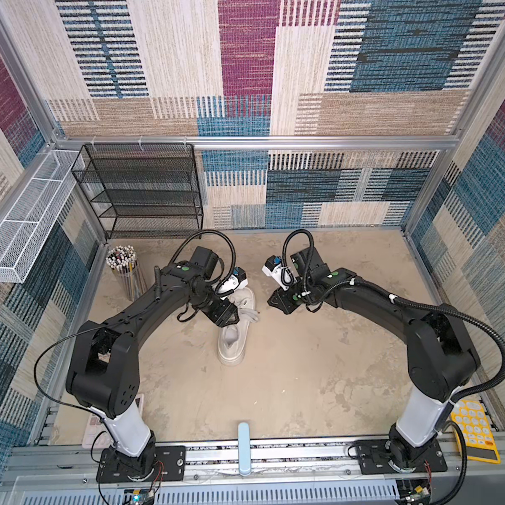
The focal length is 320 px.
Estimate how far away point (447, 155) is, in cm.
99.4
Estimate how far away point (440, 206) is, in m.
1.067
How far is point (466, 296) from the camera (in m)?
0.959
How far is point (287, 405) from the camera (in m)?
0.835
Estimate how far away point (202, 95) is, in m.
0.863
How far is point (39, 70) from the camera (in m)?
0.810
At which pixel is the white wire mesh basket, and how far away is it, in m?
(14, 247), 0.729 m
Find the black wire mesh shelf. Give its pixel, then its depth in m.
(132, 188), 1.105 m
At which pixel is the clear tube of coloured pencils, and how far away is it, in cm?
(123, 260), 90.5 cm
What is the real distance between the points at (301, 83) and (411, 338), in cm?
69.6
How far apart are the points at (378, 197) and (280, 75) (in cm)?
57.6
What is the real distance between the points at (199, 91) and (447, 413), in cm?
91.2
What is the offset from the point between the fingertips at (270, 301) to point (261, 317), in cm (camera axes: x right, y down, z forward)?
-2.2, 6.1, 7.7
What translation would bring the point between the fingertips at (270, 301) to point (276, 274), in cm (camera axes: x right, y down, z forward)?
0.9, -7.8, -7.4
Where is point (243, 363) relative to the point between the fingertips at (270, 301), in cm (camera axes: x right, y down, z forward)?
-7.5, 17.6, -0.4
